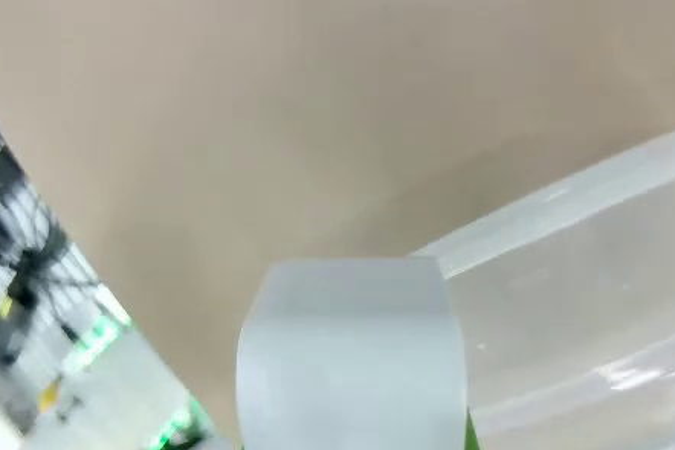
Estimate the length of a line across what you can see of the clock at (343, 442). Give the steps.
True size ~ 4.3 cm
Endpoints: (245, 444), (462, 441)
Apparent size = sqrt((462 - 245)**2 + (444 - 441)**2) = 217 px
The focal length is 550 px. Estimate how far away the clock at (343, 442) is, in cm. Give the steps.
Distance = focal length * true size / apparent size = 550 * 4.3 / 217 = 10.9 cm
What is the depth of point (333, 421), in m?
0.103
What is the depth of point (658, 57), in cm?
26.2
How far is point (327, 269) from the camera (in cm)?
13.3
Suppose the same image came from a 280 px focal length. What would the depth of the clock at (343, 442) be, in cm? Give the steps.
Distance = focal length * true size / apparent size = 280 * 4.3 / 217 = 5.5 cm
